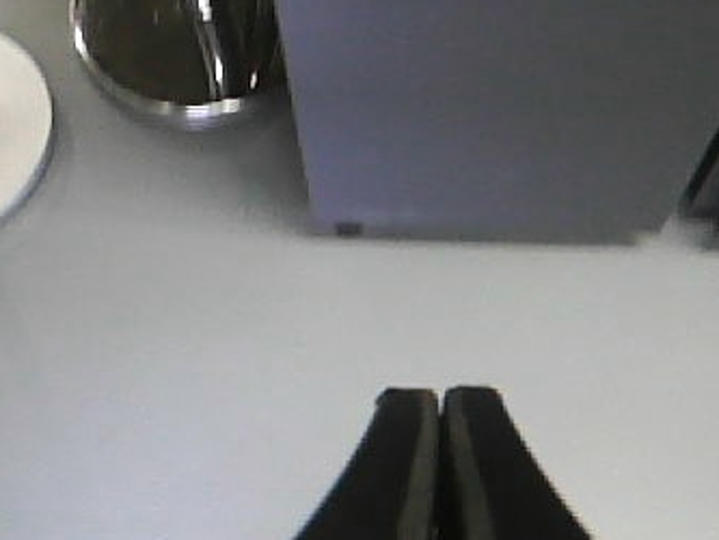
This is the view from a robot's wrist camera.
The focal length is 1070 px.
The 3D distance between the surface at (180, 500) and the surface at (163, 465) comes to 0.039 m.
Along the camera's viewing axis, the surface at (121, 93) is 1.204 m out.
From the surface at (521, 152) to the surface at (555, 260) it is 0.219 m.
